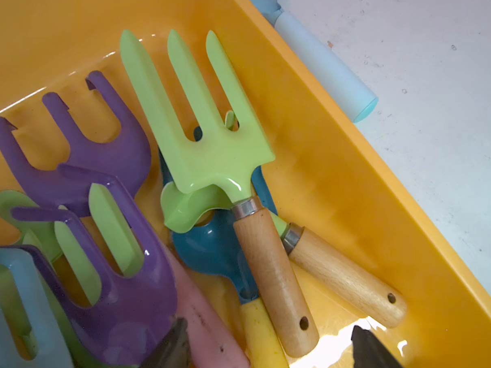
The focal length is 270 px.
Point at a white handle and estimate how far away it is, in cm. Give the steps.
Pixel: (354, 97)
Endpoints: (278, 16), (368, 113)
Span in the image = sqrt((368 - 278)^2 + (113 - 16)^2) = 132 px
Actual span: about 10.8 cm
Distance = focal length * actual span / span in the image = 270 * 10.8 / 132 = 22.1 cm
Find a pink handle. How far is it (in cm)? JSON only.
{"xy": [221, 363], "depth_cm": 14.3}
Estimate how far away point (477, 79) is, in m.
0.254
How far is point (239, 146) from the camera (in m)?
0.161
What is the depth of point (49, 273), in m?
0.143
